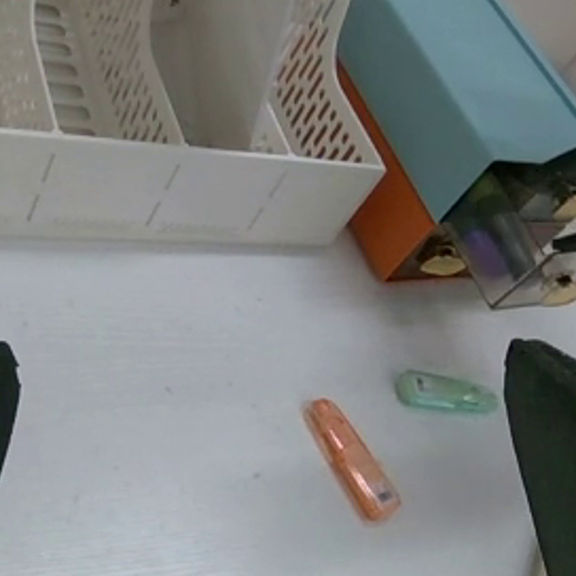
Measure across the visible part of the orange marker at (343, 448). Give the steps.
True span ≈ 8.6 cm
Edges: (313, 401), (387, 517)
Span in pixels = sqrt((387 - 313)^2 + (517 - 401)^2) = 138 px
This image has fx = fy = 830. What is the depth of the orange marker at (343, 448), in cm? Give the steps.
Distance = focal length * true span / span in pixels = 830 * 8.6 / 138 = 51.7 cm
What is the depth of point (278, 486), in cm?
49.6
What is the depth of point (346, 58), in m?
0.67
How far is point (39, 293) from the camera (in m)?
0.50
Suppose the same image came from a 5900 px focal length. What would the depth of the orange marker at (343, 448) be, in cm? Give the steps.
Distance = focal length * true span / span in pixels = 5900 * 8.6 / 138 = 367.7 cm
